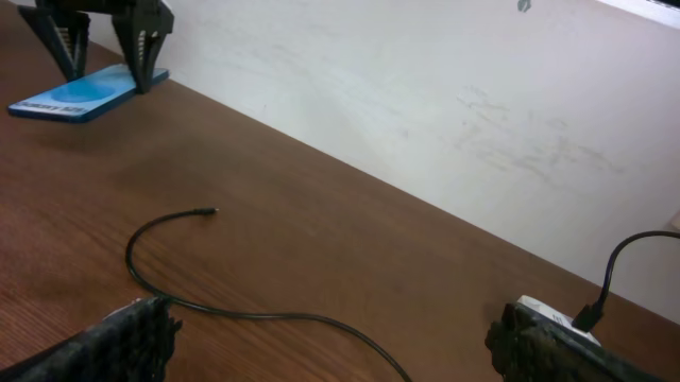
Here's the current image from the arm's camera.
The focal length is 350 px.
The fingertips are 6.9 inches off the table.
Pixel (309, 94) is 3.6 inches above the table.
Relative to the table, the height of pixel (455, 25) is 11.0 inches.
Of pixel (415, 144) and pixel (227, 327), pixel (227, 327) is lower.
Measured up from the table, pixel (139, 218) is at 0.0 inches.
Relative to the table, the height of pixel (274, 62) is 4.7 inches.
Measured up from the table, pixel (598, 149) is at 7.8 inches.
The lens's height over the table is 9.7 inches.
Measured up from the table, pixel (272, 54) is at 5.1 inches.
